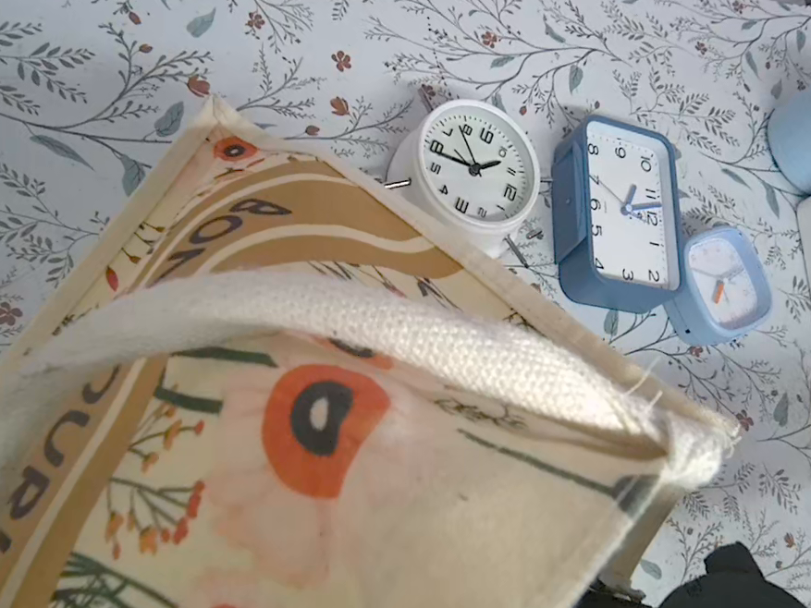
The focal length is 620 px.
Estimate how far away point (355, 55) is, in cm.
48.8
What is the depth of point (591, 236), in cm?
48.1
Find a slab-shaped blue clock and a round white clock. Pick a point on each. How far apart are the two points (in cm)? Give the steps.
Slab-shaped blue clock: pixel (615, 198), depth ≈ 50.0 cm
Round white clock: pixel (467, 163), depth ≈ 45.1 cm
Gap across the image ≈ 12.3 cm
Depth gap = 50.0 - 45.1 = 4.9 cm
Total distance = √(gap across the image² + depth gap²) = √(12.3² + 4.9²) = 13.2 cm
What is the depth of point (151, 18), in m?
0.438
